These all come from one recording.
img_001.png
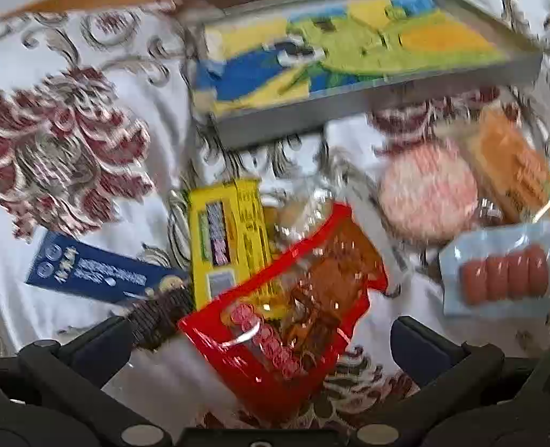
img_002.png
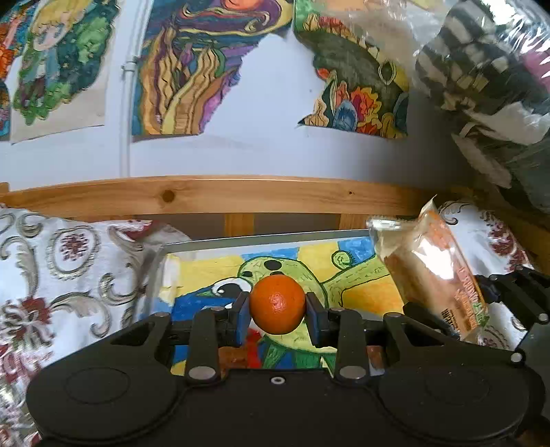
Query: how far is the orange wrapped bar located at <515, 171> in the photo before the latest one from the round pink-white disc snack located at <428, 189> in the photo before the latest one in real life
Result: 7.1 centimeters
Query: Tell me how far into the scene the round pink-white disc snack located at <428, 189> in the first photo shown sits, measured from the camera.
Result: 26.7 centimeters
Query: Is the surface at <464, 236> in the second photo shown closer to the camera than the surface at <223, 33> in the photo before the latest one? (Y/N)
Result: Y
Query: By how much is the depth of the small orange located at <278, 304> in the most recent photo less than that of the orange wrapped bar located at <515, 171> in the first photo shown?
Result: 12.6 centimeters
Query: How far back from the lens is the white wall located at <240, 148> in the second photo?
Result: 40.9 centimeters
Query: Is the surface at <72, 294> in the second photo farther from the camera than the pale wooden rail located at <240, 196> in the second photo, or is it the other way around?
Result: The pale wooden rail located at <240, 196> in the second photo
